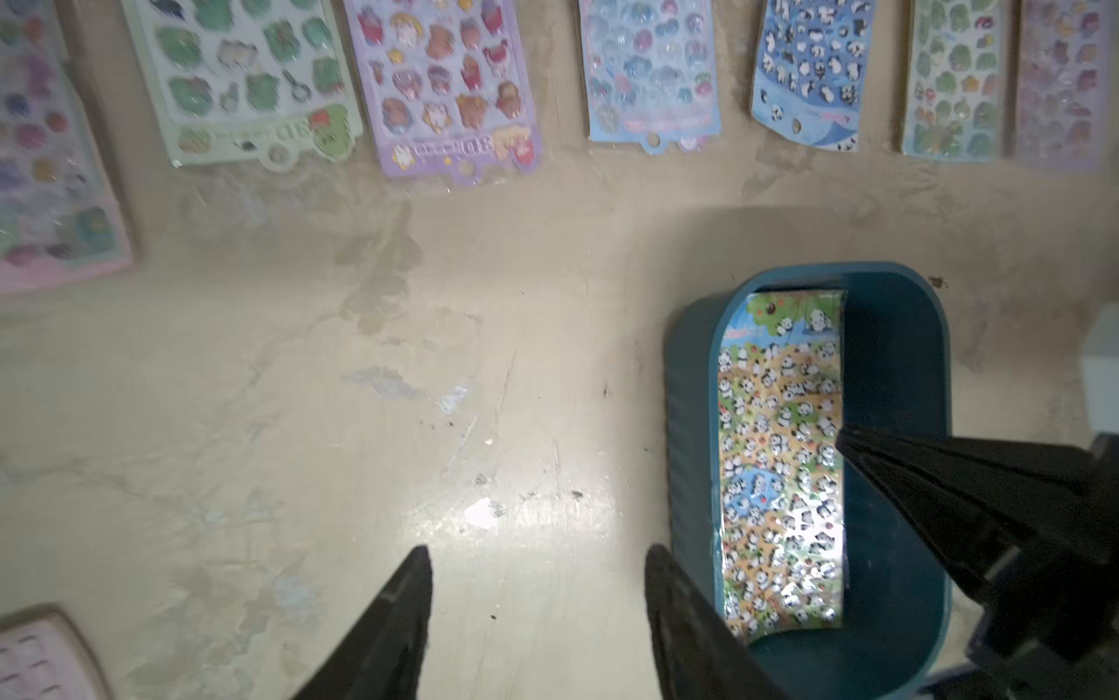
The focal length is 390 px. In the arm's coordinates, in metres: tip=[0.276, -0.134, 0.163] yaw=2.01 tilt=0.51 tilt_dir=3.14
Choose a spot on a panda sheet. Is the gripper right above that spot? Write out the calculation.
Panda sheet: at (778, 389)
Spot straight below the gripper: (483, 423)
Offset right in the picture ≈ 0.204 m
Offset up in the picture ≈ 0.016 m
Picture right, in the arm's axes = (cos(yaw), sin(yaw)) = (cos(2.01), sin(2.01)) = (-0.425, 0.905)
Picture up, in the arm's axes = (-sin(yaw), cos(yaw)) = (-0.905, -0.425)
Move = offset right × picture right + offset up × picture up = 0.204 × (-0.425, 0.905) + 0.016 × (-0.905, -0.425) = (-0.101, 0.178) m
Goal = tip + move = (0.276, -0.134) + (-0.101, 0.178) = (0.175, 0.044) m
Distance to move = √((-0.101)² + 0.178²) = 0.205 m
Lined up (within 0.02 m)? 0.205 ≥ 0.02, so no
